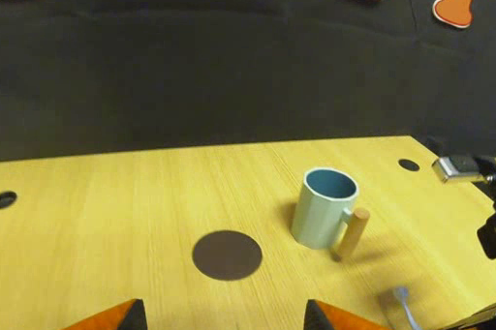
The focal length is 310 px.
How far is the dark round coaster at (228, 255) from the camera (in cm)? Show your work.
True span ≈ 9.1 cm
Edge pixels: (193, 255), (262, 255)
Apparent span = 262 − 193 = 69 px
Depth = focal length × true span / apparent span = 310 × 9.1 / 69 = 40.9 cm
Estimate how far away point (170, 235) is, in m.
0.424
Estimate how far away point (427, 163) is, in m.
0.630
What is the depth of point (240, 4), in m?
0.426
